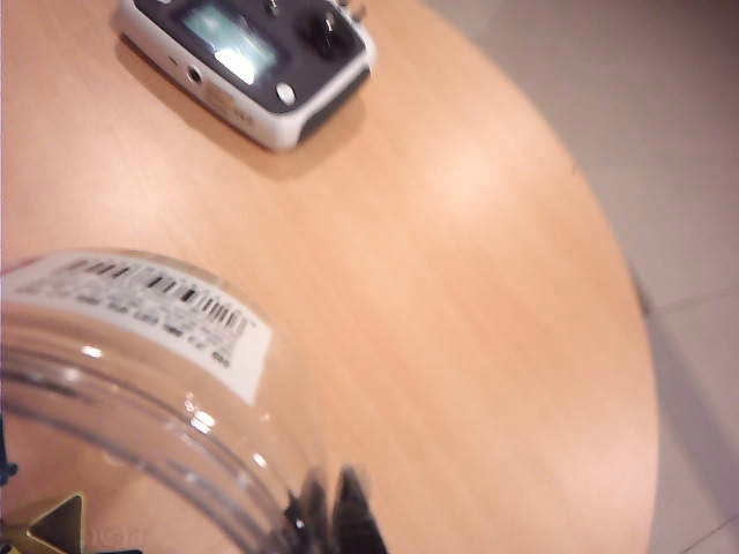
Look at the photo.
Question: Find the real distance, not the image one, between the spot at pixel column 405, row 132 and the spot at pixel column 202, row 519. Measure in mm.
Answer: 384

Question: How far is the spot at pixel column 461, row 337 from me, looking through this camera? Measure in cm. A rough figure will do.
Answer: 42

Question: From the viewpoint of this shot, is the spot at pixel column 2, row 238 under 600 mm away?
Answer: Yes

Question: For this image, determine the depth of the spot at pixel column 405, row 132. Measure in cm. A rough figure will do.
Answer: 52

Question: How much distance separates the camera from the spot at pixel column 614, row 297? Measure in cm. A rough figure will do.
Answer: 53

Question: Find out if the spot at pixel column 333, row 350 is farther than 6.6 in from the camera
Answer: Yes

